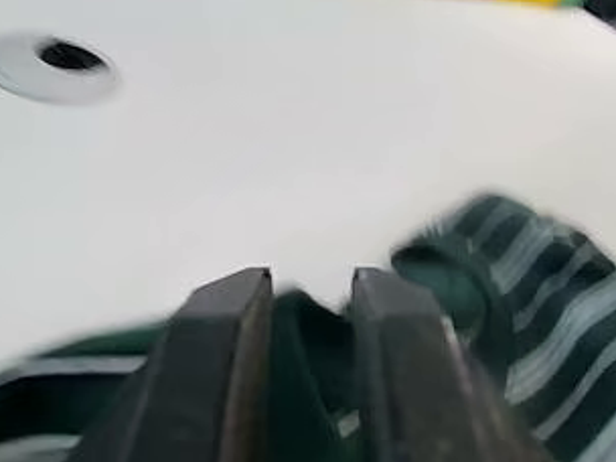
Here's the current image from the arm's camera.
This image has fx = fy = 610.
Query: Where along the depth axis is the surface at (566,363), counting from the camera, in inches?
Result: 8.8 inches
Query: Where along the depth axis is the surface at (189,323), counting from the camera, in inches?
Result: 3.0 inches
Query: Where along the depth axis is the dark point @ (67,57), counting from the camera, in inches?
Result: 11.2 inches
